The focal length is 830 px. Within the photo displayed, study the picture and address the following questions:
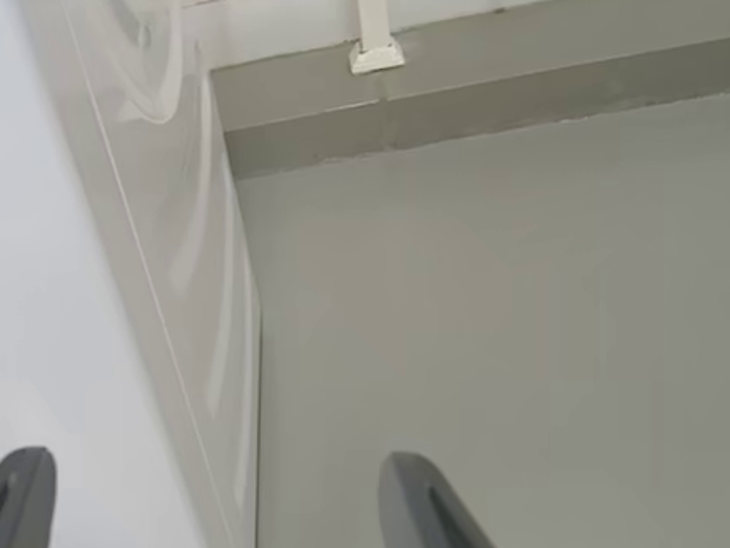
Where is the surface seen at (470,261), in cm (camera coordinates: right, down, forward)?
(10.5, -1.0, 89.4)

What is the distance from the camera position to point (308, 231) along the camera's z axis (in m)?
0.993

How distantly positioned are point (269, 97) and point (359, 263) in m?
0.329

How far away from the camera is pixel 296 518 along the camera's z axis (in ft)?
2.050

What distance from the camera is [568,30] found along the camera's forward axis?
46.77 inches

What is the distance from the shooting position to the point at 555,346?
765mm

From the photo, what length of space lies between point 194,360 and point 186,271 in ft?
0.176

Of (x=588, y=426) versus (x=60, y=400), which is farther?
(x=588, y=426)

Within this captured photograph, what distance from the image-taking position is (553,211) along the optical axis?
95.8cm

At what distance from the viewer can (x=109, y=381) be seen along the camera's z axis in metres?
0.362

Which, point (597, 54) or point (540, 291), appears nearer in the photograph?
point (540, 291)

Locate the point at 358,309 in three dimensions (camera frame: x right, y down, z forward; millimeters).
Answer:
(-7, 38, 844)

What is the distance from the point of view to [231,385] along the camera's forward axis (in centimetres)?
58.3

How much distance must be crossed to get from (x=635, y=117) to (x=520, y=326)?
1.446ft

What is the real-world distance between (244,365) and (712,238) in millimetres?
479

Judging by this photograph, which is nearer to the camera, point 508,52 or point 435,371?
point 435,371

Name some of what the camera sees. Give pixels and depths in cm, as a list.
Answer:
- low darker grey kerb (710,49): 110.3 cm

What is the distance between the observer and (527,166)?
41.17 inches
